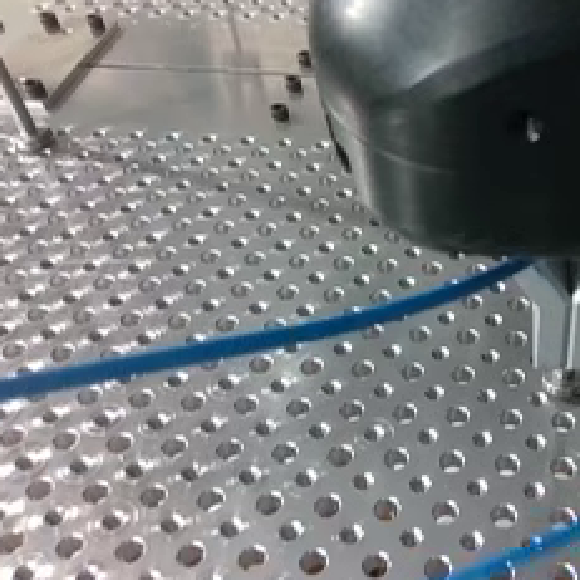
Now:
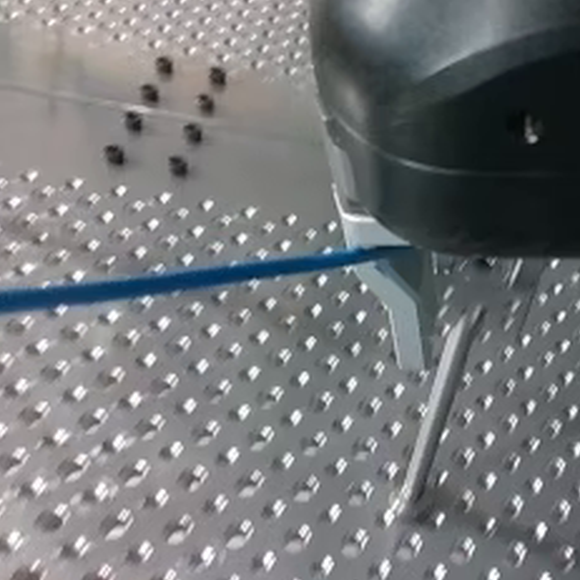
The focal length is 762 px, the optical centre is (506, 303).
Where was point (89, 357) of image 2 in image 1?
[269, 277]
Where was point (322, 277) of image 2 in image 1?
hidden
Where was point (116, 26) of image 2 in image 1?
[275, 8]
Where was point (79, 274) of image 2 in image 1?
[256, 212]
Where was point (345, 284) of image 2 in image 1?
hidden
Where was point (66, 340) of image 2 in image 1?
[250, 265]
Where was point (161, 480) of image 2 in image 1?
[335, 373]
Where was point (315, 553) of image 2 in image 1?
[474, 430]
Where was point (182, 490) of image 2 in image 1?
[352, 381]
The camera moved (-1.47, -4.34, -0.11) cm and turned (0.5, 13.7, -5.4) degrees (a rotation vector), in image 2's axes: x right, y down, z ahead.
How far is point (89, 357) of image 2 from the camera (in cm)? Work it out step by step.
Match in image 1: (269, 277)
Lens distortion: small
Without the rotation = (269, 277) rotated by (-0.5, -13.7, 5.4) degrees = (53, 247)
Parallax in y = 247 - 357 = -110 px
Pixels from centre = 247 - 303 = -56 px
Depth = (focal length · move down - pixels from centre · move ahead) / parallax = (762 · (-4.34) - (-56) · (-0.11)) / (-110) = (-3307.08 - 6.16) / (-110) = -3313.24 / (-110) = 30.1 cm
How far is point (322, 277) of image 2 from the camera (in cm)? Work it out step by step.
Match in image 1: hidden, so can't triangulate
Depth by eye ≈ 36.5 cm
